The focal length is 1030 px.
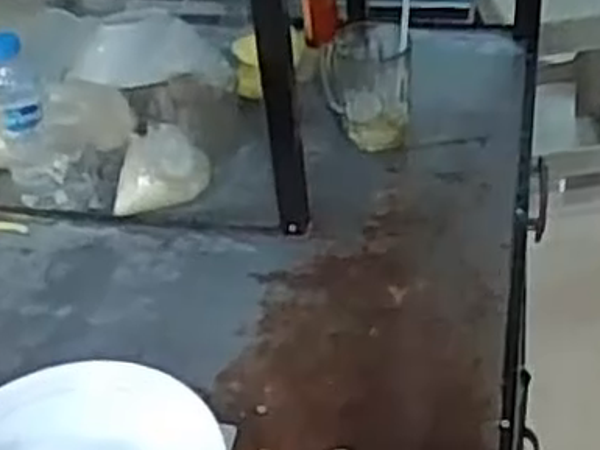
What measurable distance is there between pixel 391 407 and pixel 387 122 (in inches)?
13.68

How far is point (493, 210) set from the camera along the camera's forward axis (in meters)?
0.980

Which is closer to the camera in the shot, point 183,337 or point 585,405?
point 183,337

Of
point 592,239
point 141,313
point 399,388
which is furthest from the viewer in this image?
point 592,239

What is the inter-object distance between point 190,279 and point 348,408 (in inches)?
8.35

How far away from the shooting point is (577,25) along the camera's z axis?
1.945 meters

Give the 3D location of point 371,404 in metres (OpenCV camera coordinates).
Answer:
(0.057, 0.141, 0.815)

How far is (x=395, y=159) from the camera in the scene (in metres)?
1.058

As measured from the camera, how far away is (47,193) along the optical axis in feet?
3.355

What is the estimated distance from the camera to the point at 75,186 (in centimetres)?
101.3

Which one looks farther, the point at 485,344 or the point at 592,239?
the point at 592,239

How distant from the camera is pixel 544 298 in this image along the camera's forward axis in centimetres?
203.5

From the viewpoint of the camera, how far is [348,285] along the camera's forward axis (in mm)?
920

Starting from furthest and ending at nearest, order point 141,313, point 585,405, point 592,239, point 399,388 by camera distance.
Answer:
point 592,239 → point 585,405 → point 141,313 → point 399,388

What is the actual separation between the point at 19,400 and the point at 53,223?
0.885 feet

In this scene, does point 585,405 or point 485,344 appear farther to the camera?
point 585,405

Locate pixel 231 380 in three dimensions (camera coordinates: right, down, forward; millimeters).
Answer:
(-56, 127, 846)

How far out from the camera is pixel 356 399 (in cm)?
82.1

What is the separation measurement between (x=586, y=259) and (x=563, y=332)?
207mm

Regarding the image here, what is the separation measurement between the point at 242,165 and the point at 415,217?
17.9 cm

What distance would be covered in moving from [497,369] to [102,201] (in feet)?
1.381

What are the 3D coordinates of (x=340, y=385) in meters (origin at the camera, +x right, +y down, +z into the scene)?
(0.033, 0.129, 0.832)

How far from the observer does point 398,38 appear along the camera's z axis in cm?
103.7
